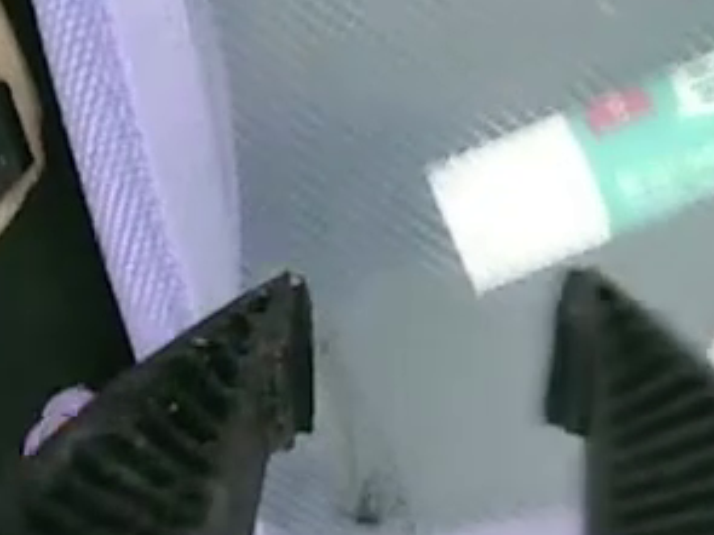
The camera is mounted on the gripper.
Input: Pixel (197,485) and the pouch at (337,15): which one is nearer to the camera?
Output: That's pixel (197,485).
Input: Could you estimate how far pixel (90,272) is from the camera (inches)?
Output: Roughly 7.1 inches from the viewpoint.
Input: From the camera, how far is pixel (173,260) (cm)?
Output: Pixel (173,260) sits about 15.4 centimetres away.
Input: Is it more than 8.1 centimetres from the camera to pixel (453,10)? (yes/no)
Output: yes
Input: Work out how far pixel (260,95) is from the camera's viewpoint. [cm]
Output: Depth: 16.6 centimetres.
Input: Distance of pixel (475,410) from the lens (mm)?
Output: Maybe 185 millimetres.
